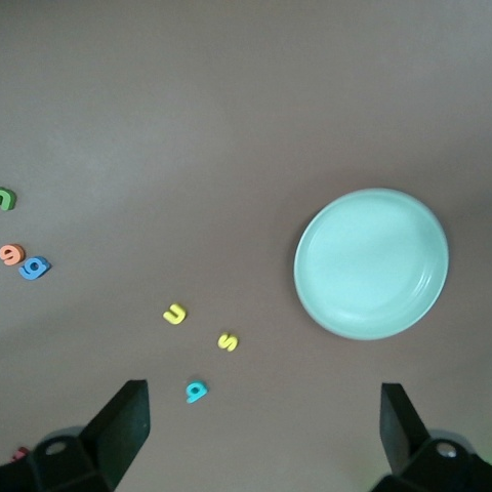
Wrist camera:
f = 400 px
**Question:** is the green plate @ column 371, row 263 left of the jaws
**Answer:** No

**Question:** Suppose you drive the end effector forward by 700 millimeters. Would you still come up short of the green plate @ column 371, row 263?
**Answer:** No

